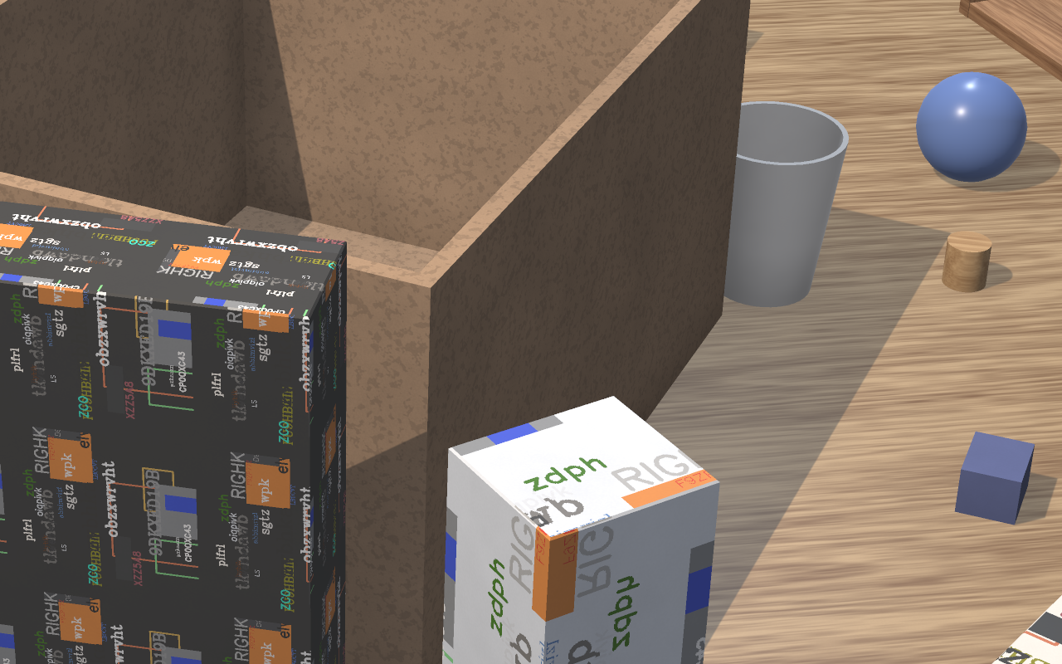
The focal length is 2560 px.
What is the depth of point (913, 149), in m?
1.60
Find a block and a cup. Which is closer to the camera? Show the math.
Block: pixel (994, 478), depth ≈ 124.2 cm
Cup: pixel (781, 201), depth ≈ 138.2 cm
Comparison: 124.2 < 138.2
Closer to the camera: block
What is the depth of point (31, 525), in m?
0.96
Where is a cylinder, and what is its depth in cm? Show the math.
Position in the image: (967, 261)
Edges: (962, 292), (970, 232)
Size in the image = √((970 − 962)² + (292 − 232)²) = 61 px
Physical size ≈ 3.5 cm
Depth = focal length × physical size / size in the image = 2560 × 3.5 / 61 = 146.9 cm
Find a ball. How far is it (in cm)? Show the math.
Position in the image: (971, 127)
Edges: (916, 126), (1026, 126)
Size in the image = 1026 − 916 = 110 px
Physical size ≈ 6.6 cm
Depth = focal length × physical size / size in the image = 2560 × 6.6 / 110 = 153.6 cm
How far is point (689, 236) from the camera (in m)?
1.31
